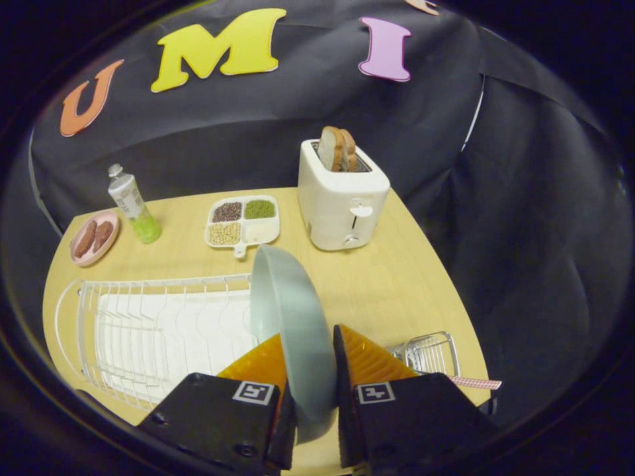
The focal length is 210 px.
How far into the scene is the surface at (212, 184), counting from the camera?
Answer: Approximately 597 mm.
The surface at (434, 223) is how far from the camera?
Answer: About 874 mm.
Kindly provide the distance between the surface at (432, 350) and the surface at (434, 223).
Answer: Approximately 765 mm.
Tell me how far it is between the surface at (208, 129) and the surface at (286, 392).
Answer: Roughly 647 mm in a straight line.
